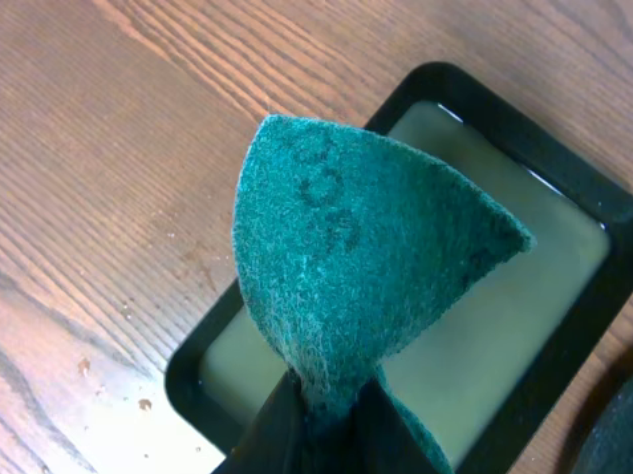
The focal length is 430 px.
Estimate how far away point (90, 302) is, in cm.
28.8
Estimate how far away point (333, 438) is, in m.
0.081
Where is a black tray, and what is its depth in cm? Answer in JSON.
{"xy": [438, 84], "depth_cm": 30.3}
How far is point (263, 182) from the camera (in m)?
0.091
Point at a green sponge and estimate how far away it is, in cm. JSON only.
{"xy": [370, 234], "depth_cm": 8.4}
